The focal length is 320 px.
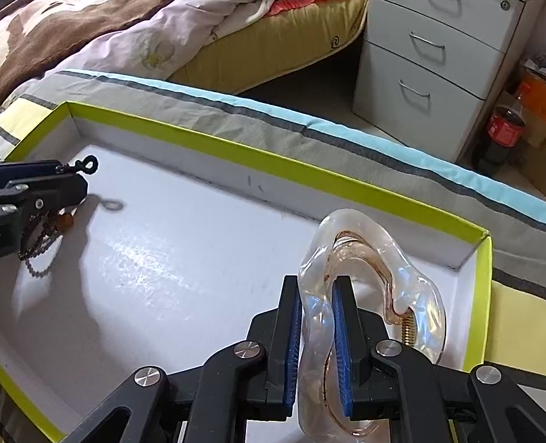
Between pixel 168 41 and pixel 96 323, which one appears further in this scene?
pixel 168 41

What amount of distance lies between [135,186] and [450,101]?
79.3cm

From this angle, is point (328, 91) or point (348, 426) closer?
point (348, 426)

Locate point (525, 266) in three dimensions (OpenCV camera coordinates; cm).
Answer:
(14.2, 2.8, 14.2)

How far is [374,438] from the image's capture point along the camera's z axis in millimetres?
80

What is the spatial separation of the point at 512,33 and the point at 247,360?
77.7 centimetres

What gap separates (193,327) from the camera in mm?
135

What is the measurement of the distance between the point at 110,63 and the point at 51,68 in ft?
0.41

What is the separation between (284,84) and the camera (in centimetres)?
108.5

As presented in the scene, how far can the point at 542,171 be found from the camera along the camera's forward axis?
0.74 meters

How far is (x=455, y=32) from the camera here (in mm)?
567

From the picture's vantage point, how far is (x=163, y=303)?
14.1 cm

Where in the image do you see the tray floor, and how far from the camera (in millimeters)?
(38, 261), 152 millimeters

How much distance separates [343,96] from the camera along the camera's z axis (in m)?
1.04

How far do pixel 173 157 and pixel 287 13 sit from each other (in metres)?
0.65

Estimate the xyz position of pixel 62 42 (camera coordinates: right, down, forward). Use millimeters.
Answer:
(-416, -325, 448)

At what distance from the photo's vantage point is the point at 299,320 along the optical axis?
0.09m

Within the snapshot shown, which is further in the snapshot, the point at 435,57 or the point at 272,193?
the point at 435,57
